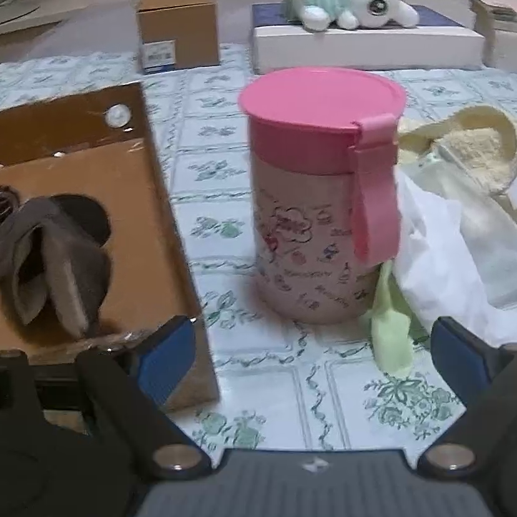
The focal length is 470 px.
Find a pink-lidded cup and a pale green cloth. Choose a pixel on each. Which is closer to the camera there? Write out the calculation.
Pink-lidded cup: pixel (320, 189), depth ≈ 23.1 cm
Pale green cloth: pixel (389, 321), depth ≈ 26.5 cm
Comparison: 23.1 < 26.5
Answer: pink-lidded cup
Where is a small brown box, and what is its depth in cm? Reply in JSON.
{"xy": [178, 27], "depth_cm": 63.8}
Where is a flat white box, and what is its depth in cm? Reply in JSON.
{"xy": [364, 49], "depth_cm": 65.1}
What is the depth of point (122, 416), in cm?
6.7
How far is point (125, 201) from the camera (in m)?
0.375
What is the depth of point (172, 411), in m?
0.221
